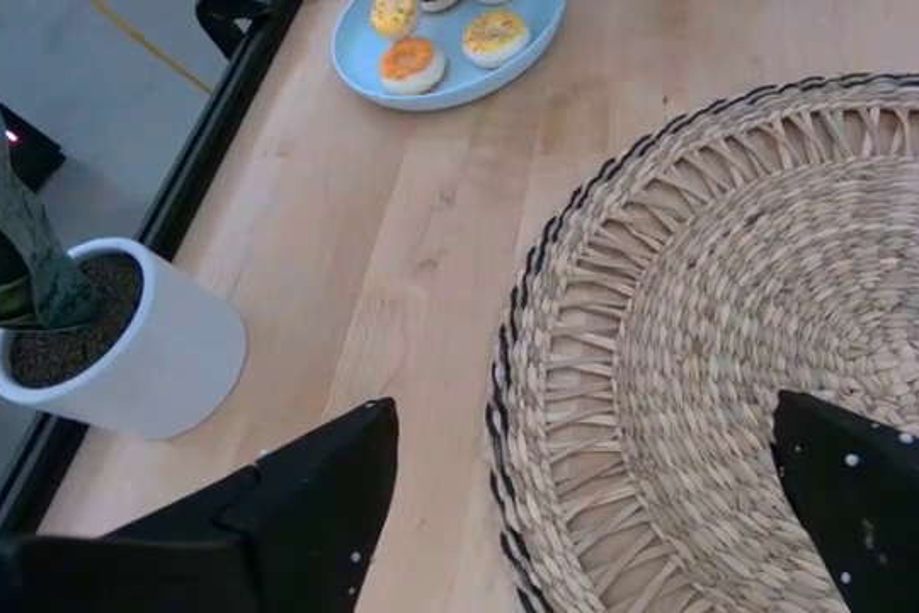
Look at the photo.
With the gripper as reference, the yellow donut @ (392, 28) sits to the left.
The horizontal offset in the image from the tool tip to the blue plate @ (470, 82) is 5.2 centimeters to the left.
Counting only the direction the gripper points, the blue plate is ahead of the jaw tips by 30.7 centimeters.
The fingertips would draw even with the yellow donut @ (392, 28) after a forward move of 36.5 centimeters.
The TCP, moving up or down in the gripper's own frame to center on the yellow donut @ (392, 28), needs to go 11.6 centimeters up.
